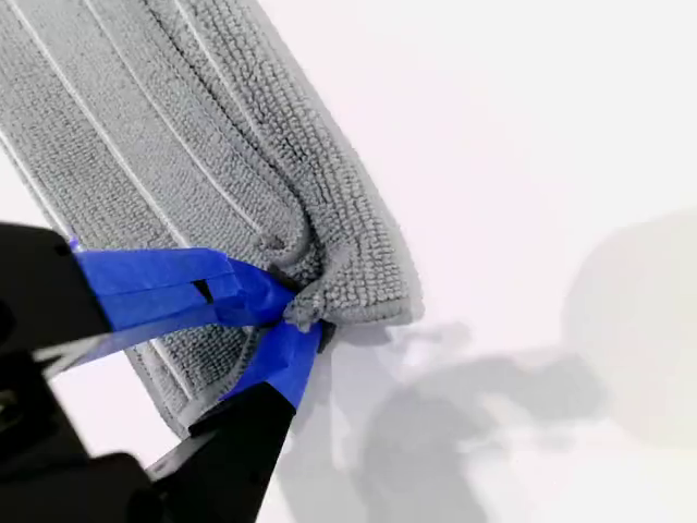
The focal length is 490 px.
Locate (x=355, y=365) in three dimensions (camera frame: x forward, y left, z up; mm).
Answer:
(140, -1, -30)

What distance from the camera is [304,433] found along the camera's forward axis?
0.493 ft

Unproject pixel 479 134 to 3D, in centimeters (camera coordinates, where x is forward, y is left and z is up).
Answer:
(12.3, -3.2, 3.1)

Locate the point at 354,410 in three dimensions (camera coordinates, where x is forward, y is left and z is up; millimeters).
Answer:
(142, -1, -43)

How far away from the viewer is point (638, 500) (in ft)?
0.38

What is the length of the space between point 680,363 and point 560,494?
0.04 m

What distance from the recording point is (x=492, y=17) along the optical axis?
0.393 feet

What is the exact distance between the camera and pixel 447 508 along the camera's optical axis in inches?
5.27

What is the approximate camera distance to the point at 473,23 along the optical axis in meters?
0.12

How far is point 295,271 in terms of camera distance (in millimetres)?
143

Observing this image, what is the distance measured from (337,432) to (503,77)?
106 mm

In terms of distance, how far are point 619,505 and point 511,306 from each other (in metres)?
0.05

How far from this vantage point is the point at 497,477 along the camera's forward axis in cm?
12.8

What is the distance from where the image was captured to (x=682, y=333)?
109 mm

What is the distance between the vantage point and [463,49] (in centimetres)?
12.3
